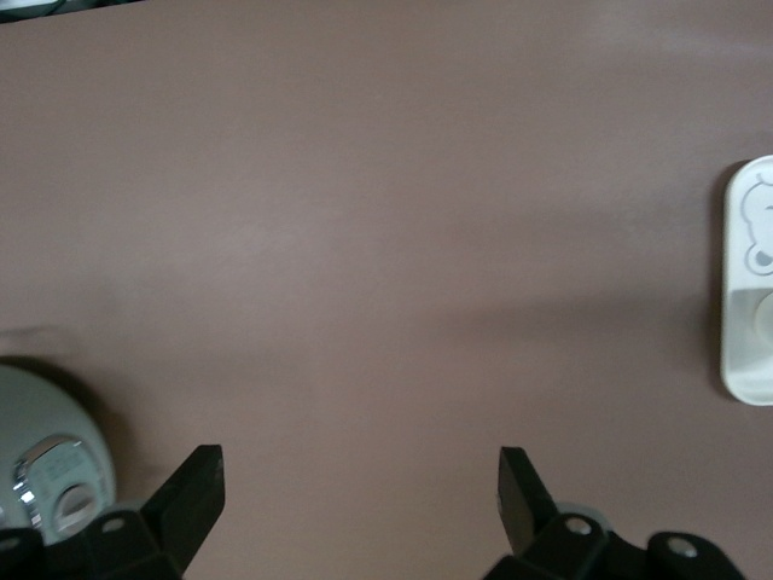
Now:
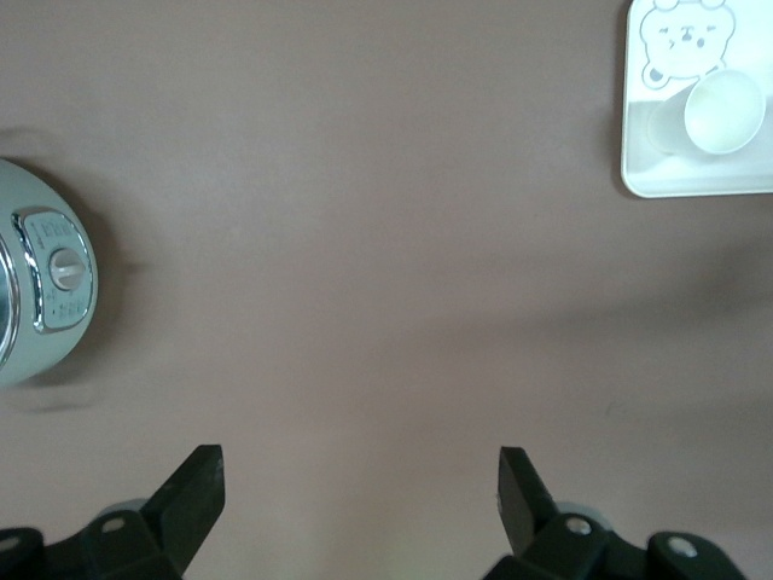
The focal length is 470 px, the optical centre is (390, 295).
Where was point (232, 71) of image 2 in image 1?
[259, 265]
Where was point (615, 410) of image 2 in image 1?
out of view
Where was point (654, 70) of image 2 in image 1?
[761, 253]
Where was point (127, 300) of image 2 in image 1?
hidden
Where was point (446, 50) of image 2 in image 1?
[503, 236]
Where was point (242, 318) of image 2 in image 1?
[271, 526]
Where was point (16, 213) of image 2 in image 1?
[21, 459]
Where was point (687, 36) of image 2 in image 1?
out of view
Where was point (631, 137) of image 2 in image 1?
[732, 330]
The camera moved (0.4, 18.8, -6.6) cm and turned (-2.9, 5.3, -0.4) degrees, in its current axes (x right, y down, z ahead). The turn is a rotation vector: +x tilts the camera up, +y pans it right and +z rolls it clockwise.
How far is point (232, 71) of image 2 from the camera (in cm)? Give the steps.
Match in image 1: (259, 265)
Lens distortion: small
With the camera's turn undone = (259, 265) rotated by (2.9, -5.3, 0.4) degrees = (210, 239)
Disparity in y = 239 - 71 = 168 px
Pixels from centre = 239 - 295 = -56 px
Depth = (focal length × move down - pixels from centre × move ahead) / disparity = (470 × 18.8 - (-56) × (-6.6)) / 168 = (8836 - 369.6) / 168 = 8466.4 / 168 = 50.4 cm
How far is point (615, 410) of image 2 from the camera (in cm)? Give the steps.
Match in image 1: out of view, so can't triangulate
Depth by eye ≈ 57.8 cm
